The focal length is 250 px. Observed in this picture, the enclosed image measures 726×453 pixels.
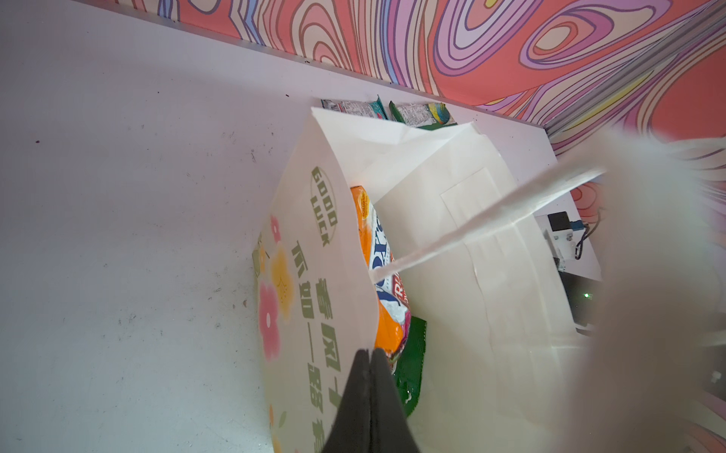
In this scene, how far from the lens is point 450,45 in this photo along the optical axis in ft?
1.77

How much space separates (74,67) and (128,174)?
0.16 meters

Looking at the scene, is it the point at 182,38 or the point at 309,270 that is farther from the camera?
the point at 182,38

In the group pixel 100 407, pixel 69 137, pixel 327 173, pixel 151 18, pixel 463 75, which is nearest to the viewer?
pixel 327 173

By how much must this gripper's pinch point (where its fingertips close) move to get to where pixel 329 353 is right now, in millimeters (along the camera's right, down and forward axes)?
(-17, 10, 29)

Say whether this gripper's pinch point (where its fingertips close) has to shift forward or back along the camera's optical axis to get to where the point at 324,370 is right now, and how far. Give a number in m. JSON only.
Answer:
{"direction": "forward", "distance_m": 0.034}

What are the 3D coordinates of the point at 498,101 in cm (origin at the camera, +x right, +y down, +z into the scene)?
(37.1, -31.2, 69.4)

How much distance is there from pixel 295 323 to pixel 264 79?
16.58 inches

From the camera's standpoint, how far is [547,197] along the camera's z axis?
0.386ft

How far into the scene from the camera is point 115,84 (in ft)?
1.12

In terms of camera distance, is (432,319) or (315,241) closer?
(315,241)

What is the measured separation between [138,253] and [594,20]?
2.927ft

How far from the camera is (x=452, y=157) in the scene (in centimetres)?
20.7

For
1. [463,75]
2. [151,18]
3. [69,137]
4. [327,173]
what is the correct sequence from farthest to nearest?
[463,75] → [151,18] → [69,137] → [327,173]

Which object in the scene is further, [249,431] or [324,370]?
[249,431]

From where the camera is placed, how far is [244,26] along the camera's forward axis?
452mm

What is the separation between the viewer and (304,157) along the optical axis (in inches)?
5.69

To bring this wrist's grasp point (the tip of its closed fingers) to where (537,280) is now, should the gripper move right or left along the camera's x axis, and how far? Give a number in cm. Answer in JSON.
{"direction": "right", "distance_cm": 13.2}

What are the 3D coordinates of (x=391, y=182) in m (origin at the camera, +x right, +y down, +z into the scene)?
(0.025, -0.034, 0.228)

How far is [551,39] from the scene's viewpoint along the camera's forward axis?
0.56m

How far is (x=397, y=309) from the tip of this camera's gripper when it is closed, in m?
0.09

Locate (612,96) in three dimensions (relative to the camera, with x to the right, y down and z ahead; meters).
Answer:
(0.666, -0.318, 0.675)

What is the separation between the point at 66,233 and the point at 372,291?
0.36 meters

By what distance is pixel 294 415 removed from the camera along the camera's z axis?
0.582 feet

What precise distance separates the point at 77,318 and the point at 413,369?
336mm

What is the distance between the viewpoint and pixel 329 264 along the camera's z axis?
0.12 metres

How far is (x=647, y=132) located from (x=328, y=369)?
2.965ft
